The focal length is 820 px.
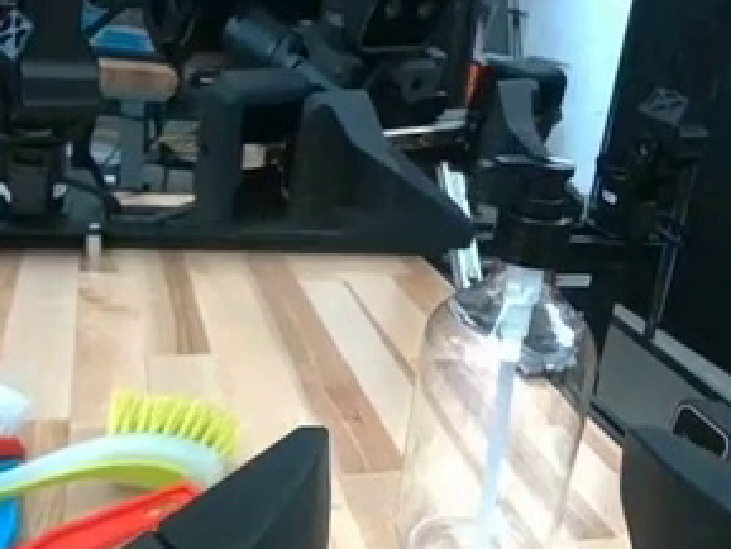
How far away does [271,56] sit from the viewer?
1.216 feet

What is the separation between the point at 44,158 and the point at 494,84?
48.4cm

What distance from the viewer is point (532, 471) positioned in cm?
32.8

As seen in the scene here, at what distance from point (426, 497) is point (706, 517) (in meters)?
0.27

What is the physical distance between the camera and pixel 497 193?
1.057ft

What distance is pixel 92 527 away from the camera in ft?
1.12

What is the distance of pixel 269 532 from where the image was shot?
0.07 meters

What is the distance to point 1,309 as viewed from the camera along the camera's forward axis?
60.2cm

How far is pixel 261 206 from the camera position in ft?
1.11

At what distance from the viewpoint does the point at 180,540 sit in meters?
0.07

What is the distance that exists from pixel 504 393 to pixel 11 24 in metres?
0.54

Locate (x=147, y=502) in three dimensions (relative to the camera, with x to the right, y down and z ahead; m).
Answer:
(-0.095, 0.100, 0.359)

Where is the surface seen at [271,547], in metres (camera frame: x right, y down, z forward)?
(-0.009, 0.025, 0.075)

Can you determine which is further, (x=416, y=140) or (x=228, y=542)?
(x=416, y=140)

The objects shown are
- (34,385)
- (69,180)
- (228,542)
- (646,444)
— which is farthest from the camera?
(69,180)

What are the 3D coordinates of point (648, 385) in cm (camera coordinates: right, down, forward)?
(97.7, 38.4, 275.3)

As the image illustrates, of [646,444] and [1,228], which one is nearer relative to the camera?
[646,444]

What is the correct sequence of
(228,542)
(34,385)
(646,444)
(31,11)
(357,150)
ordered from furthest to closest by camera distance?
(31,11), (34,385), (357,150), (646,444), (228,542)

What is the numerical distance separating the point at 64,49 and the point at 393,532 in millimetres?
473

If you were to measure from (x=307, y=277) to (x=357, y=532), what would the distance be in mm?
369

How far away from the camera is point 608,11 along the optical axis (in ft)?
12.48

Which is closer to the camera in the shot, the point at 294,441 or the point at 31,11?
the point at 294,441

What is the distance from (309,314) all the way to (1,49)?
1.046ft
